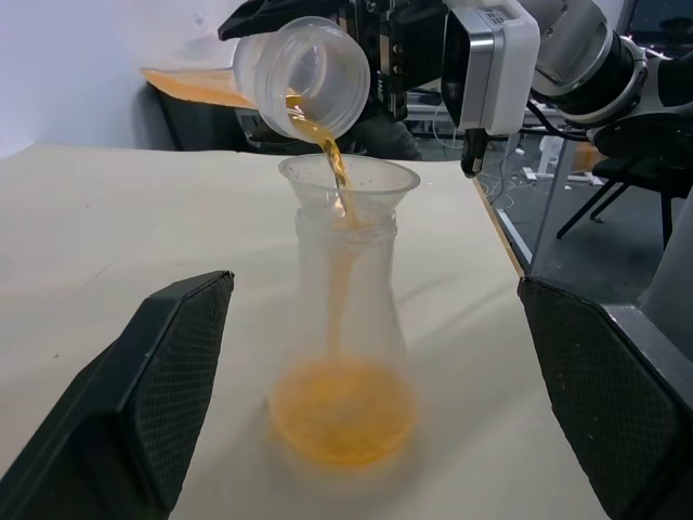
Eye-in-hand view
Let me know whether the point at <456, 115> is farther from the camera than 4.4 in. yes
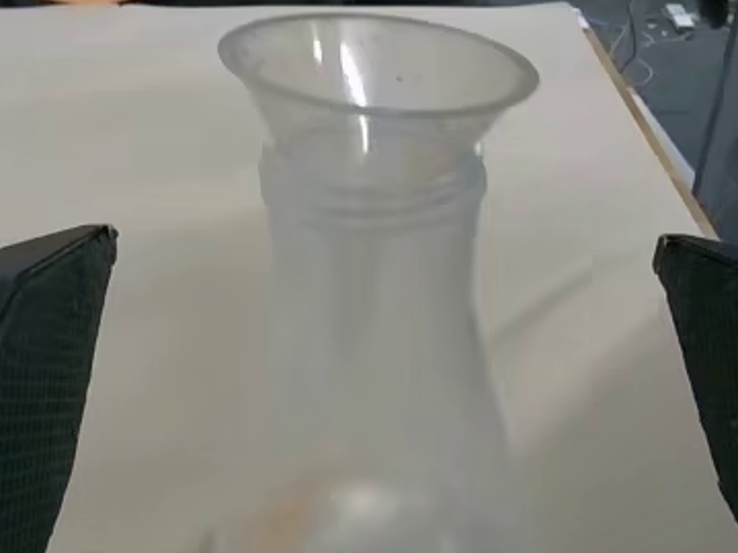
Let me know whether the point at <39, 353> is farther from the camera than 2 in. yes
